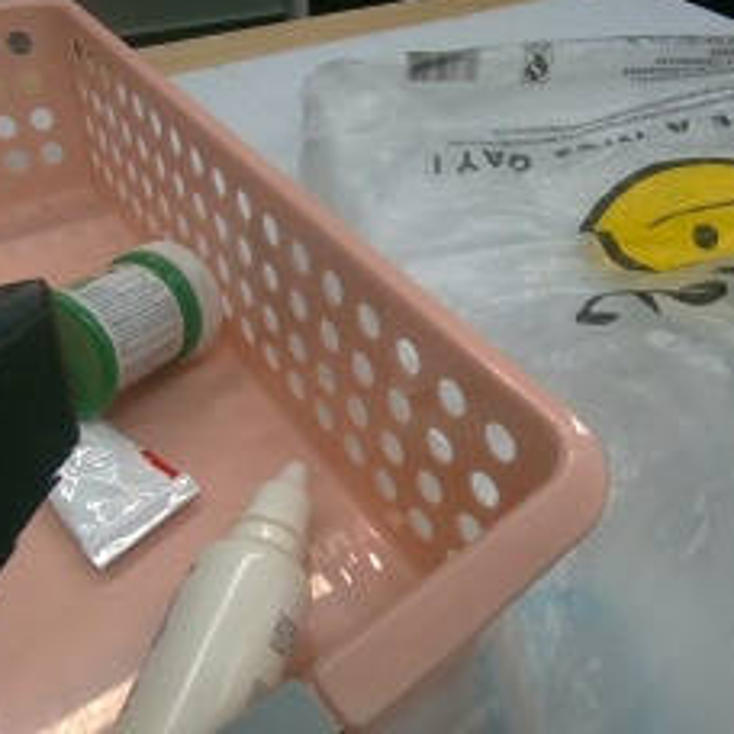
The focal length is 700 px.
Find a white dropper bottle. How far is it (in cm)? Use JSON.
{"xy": [233, 622], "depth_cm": 15.1}
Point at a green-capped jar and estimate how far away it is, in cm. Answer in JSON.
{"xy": [133, 317], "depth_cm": 20.3}
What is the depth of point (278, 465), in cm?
21.7
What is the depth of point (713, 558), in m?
0.205
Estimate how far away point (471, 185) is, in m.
0.340
